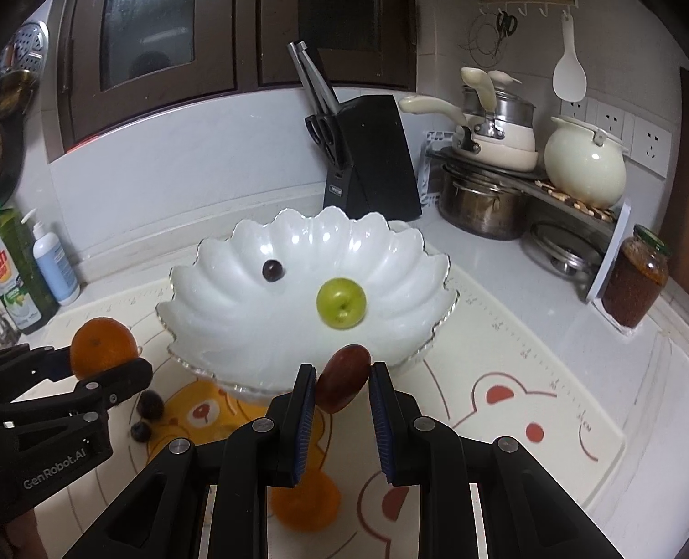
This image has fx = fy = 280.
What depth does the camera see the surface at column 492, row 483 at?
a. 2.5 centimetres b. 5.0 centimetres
b. 5.0 centimetres
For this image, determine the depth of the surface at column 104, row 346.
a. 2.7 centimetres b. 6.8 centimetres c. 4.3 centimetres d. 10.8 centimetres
d. 10.8 centimetres
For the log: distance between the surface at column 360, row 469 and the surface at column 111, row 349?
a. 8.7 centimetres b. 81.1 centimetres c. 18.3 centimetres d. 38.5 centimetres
c. 18.3 centimetres
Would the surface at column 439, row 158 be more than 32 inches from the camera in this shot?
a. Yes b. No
b. No
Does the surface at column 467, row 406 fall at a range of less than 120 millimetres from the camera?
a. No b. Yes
a. No
